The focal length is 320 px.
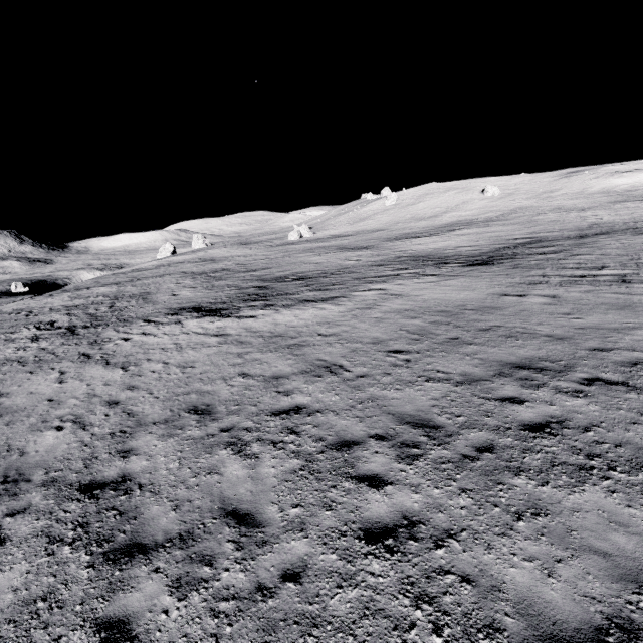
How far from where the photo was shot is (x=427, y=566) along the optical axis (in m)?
4.36

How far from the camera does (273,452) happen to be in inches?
274

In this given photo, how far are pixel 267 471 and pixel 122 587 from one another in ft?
8.79

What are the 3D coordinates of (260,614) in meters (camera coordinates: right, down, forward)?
(-0.77, 3.71, 4.07)

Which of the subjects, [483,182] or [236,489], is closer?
[236,489]

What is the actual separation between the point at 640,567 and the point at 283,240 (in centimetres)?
7558

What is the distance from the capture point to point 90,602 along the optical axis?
176 inches

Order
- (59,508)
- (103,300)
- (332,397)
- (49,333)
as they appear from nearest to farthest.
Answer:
1. (59,508)
2. (332,397)
3. (49,333)
4. (103,300)

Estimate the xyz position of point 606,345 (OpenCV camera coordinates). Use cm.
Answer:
(847, 70, 956)

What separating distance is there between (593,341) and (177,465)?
12.1m

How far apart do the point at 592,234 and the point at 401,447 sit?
35.3 metres

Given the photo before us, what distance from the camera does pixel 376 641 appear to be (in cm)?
366

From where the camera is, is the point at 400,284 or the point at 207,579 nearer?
the point at 207,579

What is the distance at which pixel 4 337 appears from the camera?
821 inches

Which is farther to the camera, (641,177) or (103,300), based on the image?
(641,177)

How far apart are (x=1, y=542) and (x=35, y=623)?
2.24 meters

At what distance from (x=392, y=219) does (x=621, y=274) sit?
196 feet

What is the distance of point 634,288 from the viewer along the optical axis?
14031mm

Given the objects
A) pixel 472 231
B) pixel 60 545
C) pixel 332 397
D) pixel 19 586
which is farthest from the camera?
pixel 472 231

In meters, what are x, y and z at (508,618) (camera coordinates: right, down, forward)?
(2.16, 3.42, 3.71)

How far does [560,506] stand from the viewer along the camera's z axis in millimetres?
4914

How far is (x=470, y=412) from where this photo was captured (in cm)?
739

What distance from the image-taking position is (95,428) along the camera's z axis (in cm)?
887
